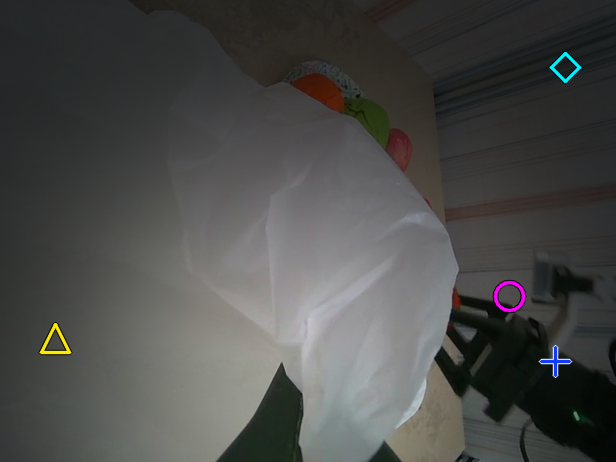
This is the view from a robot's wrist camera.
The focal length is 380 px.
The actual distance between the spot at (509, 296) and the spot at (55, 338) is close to 71.4 cm.
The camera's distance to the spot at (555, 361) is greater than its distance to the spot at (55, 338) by 6.6 cm.
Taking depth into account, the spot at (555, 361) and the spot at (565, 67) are 60.4 cm apart.
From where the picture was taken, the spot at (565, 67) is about 65.6 cm away.
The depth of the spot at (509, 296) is 69.3 cm.
